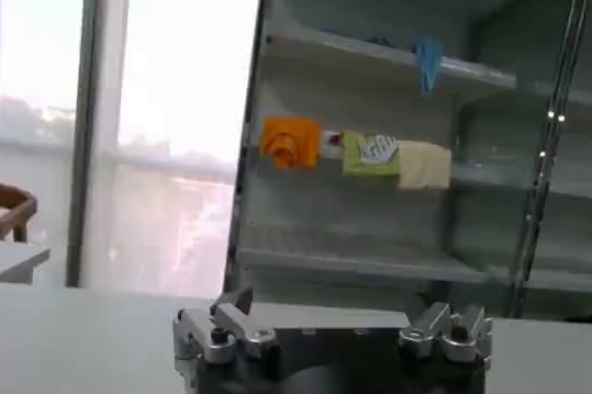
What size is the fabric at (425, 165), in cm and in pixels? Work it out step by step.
True span ≈ 14.7 cm
Endpoints: (425, 143), (425, 187)
Span in the image = 187 - 143 = 44 px
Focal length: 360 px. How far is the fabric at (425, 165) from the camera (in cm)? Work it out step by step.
Distance from the camera = focal length * true span / span in the image = 360 * 14.7 / 44 = 120.3 cm
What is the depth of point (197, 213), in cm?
166.2
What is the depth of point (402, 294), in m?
1.63
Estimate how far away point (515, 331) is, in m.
0.65
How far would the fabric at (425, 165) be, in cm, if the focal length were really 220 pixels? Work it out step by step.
Distance from the camera = focal length * true span / span in the image = 220 * 14.7 / 44 = 73.5 cm
